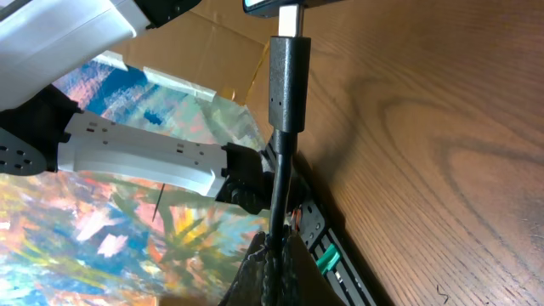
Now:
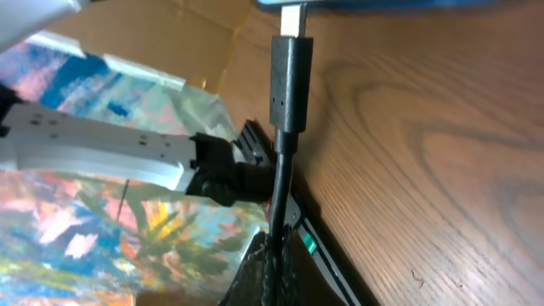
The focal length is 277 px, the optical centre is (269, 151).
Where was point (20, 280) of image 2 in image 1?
[57, 274]
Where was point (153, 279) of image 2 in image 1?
[176, 283]
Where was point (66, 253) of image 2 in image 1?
[99, 252]
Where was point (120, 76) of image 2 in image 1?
[156, 87]
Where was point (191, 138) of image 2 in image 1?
[223, 148]
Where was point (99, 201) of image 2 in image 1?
[131, 203]
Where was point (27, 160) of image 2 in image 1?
[82, 163]
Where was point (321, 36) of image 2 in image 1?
[349, 52]
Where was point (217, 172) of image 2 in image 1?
[245, 180]
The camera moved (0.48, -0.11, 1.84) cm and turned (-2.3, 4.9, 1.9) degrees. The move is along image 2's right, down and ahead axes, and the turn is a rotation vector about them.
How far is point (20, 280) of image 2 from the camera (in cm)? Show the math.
Same point in image 1: (57, 274)
Lens distortion: small
With the camera's turn undone = (57, 274) rotated by (2.3, -4.9, -1.9) degrees = (26, 277)
Disparity in x = 26 - 20 = 6 px, too small to triangulate
Depth: about 106.0 cm
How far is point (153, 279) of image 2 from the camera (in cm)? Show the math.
Same point in image 1: (176, 283)
Lens distortion: small
With the camera's turn undone = (176, 283) rotated by (2.3, -4.9, -1.9) degrees = (155, 277)
Disparity in x = 155 - 153 = 2 px, too small to triangulate
Depth: about 130.8 cm
